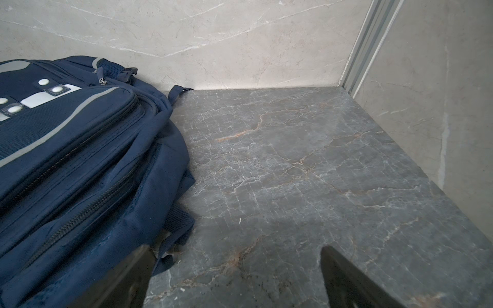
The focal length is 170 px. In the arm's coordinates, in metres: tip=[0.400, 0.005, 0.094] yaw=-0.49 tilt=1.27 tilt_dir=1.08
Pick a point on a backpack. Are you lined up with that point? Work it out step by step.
Backpack: pixel (96, 176)
Spot straight below the gripper: (239, 289)
Offset right in the picture ≈ -0.139 m
Offset up in the picture ≈ 0.071 m
Picture right, in the arm's axes = (cos(yaw), sin(yaw)) = (cos(-0.49), sin(-0.49)) = (0.882, -0.471)
Picture up, in the arm's axes = (-sin(yaw), cos(yaw)) = (0.471, 0.882)
Move = offset right × picture right + offset up × picture up = -0.139 × (0.882, -0.471) + 0.071 × (0.471, 0.882) = (-0.089, 0.128) m
Target = tip + move = (0.400, 0.005) + (-0.089, 0.128) = (0.311, 0.133) m
Distance to move = √((-0.089)² + 0.128²) = 0.156 m
Lined up (within 0.02 m)? 0.156 ≥ 0.02, so no
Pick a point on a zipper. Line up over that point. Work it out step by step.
Zipper: pixel (96, 204)
Spot straight below the gripper: (239, 289)
Offset right in the picture ≈ -0.120 m
Offset up in the picture ≈ 0.042 m
Picture right, in the arm's axes = (cos(yaw), sin(yaw)) = (cos(-0.49), sin(-0.49)) = (0.882, -0.471)
Picture up, in the arm's axes = (-sin(yaw), cos(yaw)) = (0.471, 0.882)
Move = offset right × picture right + offset up × picture up = -0.120 × (0.882, -0.471) + 0.042 × (0.471, 0.882) = (-0.086, 0.094) m
Target = tip + move = (0.400, 0.005) + (-0.086, 0.094) = (0.314, 0.099) m
Distance to move = √((-0.086)² + 0.094²) = 0.127 m
Lined up before moving (within 0.02 m)? 0.127 ≥ 0.02, so no
